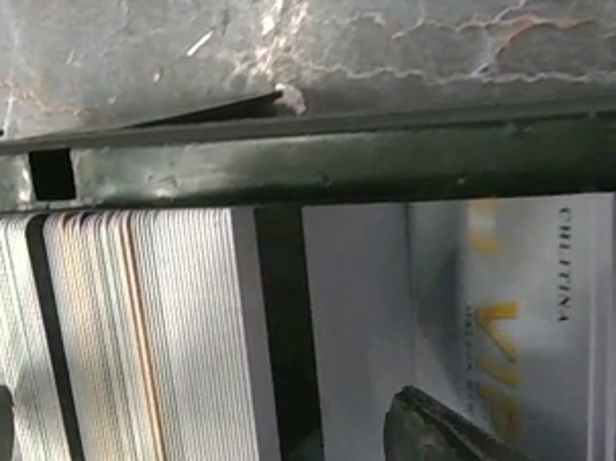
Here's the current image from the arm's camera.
Measure how far pixel x=494, y=172 and pixel x=115, y=266 are from each other.
a) 0.069m
b) 0.293m
c) 0.142m
-> a
Find the distance between pixel x=115, y=266 and the camera.
a) 0.083m
b) 0.132m
-> b
Which is farther out, pixel x=392, y=335 or pixel x=125, y=253?
a) pixel x=125, y=253
b) pixel x=392, y=335
-> b
please estimate depth for pixel x=494, y=172
a) 0.028m
b) 0.049m
c) 0.088m
-> c
Between pixel x=341, y=394 and pixel x=125, y=253, how far is it?
a) 0.091m
b) 0.048m
-> b
What's the distance to pixel x=341, y=394 from the camera position?
a) 0.076m
b) 0.039m
c) 0.148m
-> c
Let me know the depth of pixel x=68, y=457.
a) 0.247m
b) 0.145m
-> b
